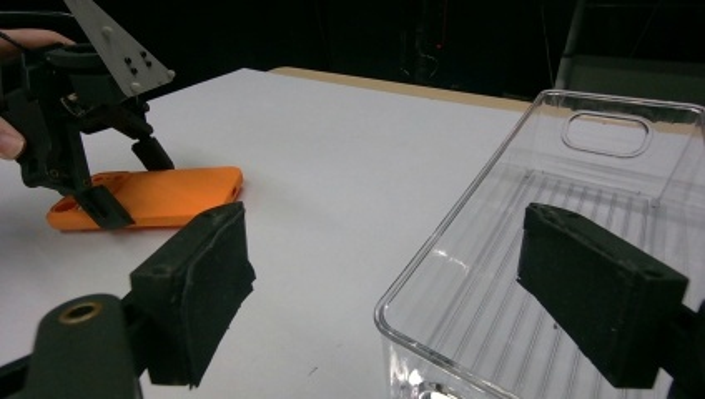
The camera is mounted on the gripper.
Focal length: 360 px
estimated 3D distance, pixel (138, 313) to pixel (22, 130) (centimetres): 26.0
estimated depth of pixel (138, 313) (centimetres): 6.3
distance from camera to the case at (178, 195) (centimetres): 30.5
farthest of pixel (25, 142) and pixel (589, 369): pixel (25, 142)
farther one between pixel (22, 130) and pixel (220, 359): pixel (22, 130)
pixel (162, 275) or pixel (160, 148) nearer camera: pixel (162, 275)
